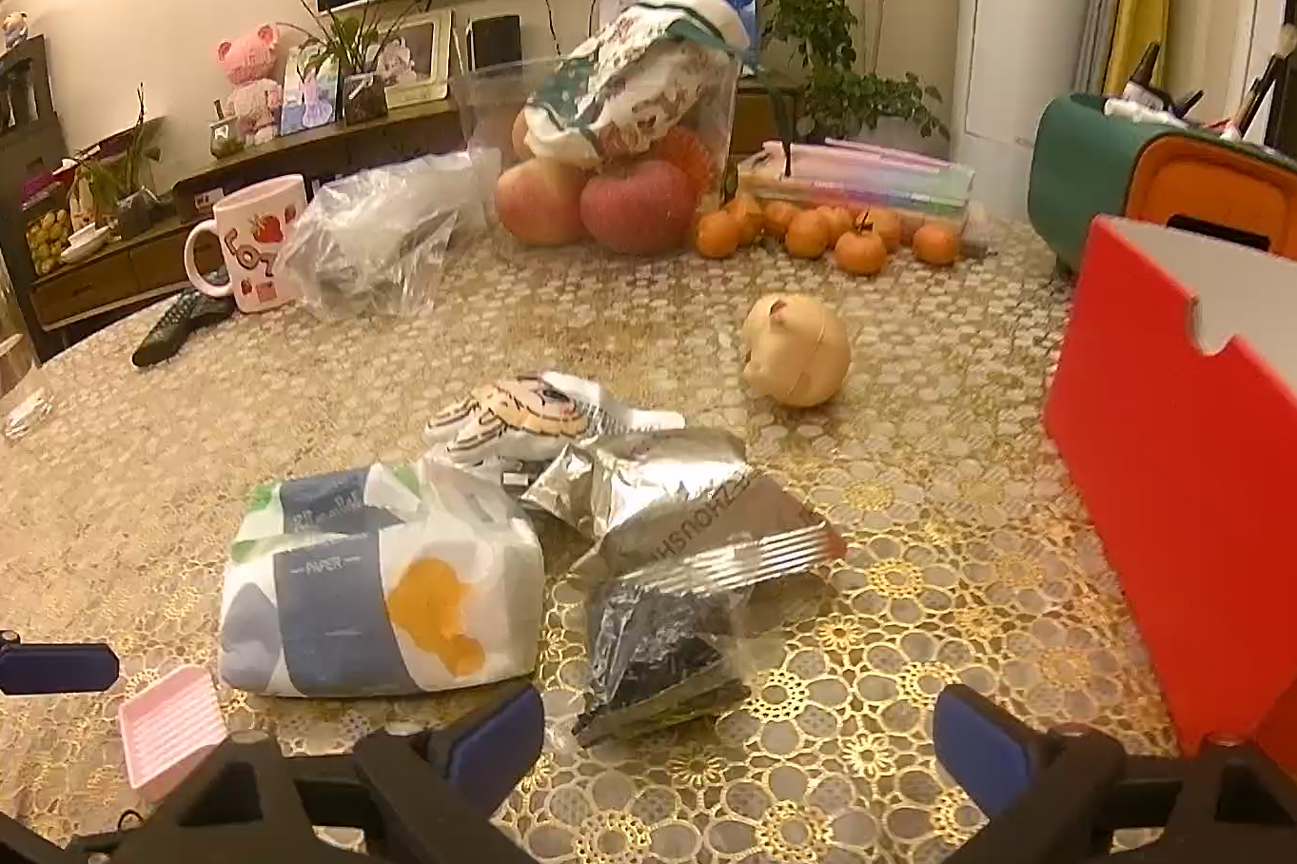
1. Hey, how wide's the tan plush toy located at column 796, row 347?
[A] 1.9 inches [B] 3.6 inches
A
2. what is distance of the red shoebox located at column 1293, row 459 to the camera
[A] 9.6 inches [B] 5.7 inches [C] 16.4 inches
B
